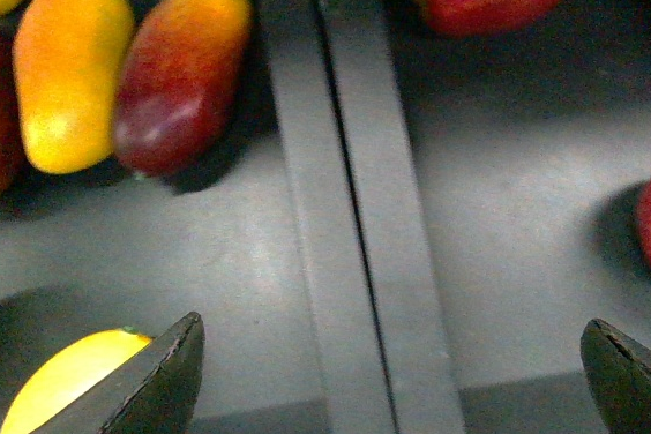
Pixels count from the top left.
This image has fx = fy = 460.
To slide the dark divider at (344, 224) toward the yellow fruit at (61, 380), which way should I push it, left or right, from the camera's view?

left

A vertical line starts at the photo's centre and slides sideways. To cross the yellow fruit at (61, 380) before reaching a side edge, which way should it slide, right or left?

left

